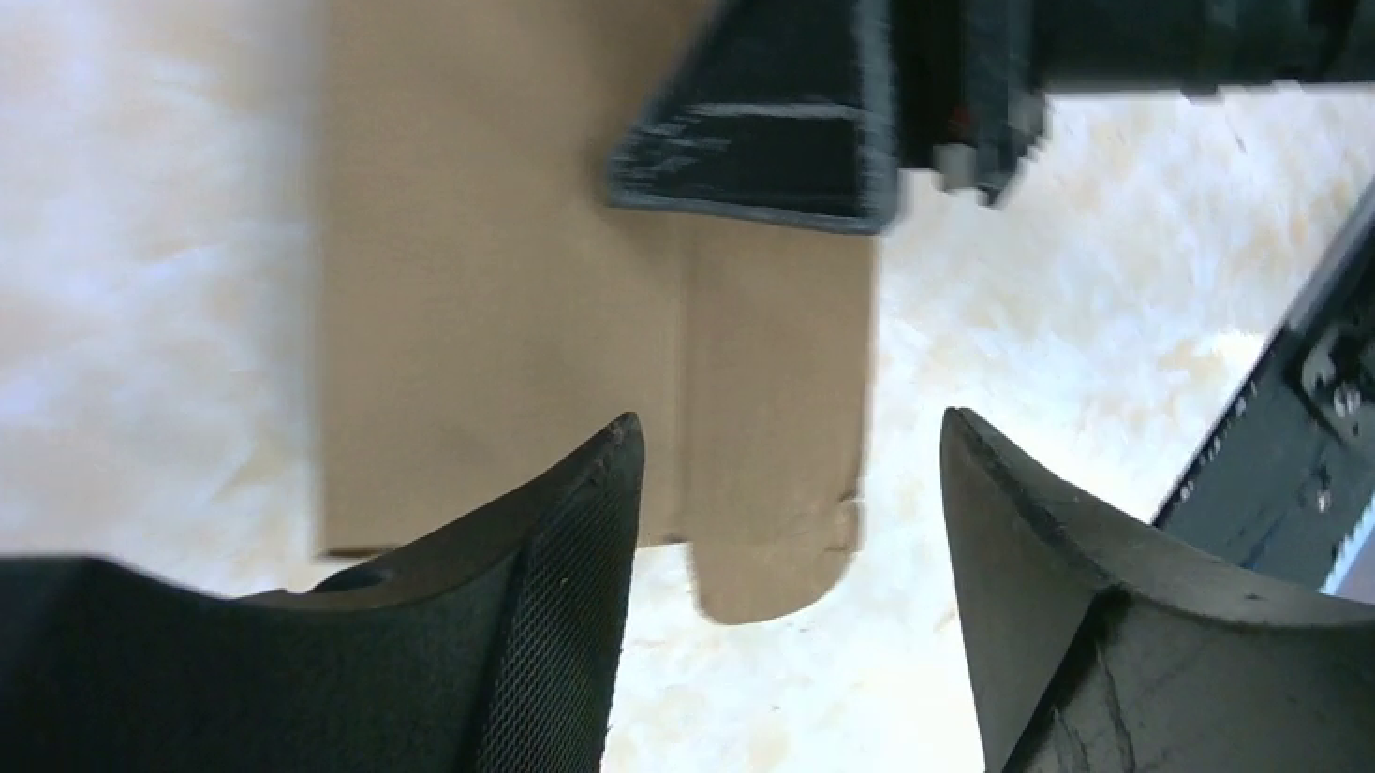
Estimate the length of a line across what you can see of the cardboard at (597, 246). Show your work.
Real span ≈ 14.0 cm
Opposite edges: (323, 243), (874, 250)
Apparent span = √((874 - 323)² + (250 - 243)²) = 551 px
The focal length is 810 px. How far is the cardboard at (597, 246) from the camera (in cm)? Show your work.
Depth = focal length · real span / apparent span = 810 · 14.0 / 551 = 20.6 cm
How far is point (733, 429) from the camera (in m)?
0.221
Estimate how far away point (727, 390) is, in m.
0.221
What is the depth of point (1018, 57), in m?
0.157
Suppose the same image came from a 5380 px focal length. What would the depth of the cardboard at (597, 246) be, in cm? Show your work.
Depth = focal length · real span / apparent span = 5380 · 14.0 / 551 = 136.7 cm
